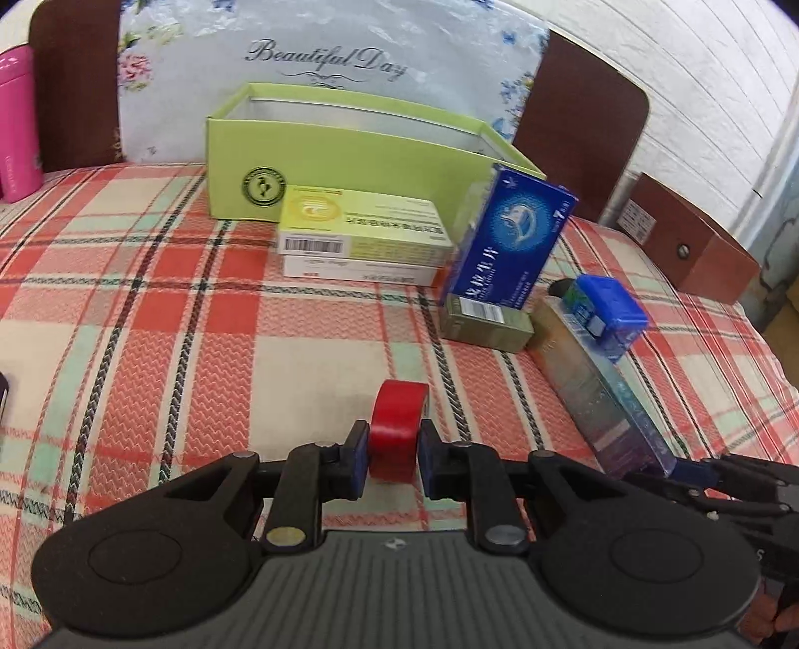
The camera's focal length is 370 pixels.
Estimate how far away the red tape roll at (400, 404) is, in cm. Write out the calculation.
Real size ≈ 4.1 cm
Opposite edges: (389, 481), (404, 381)
Size in the image = √((404 - 389)² + (481 - 381)²) = 101 px
Distance from the camera = focal length × real size / size in the image = 370 × 4.1 / 101 = 15.0 cm
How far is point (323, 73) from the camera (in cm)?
32.0
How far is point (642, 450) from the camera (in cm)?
17.6
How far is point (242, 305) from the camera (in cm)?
22.1
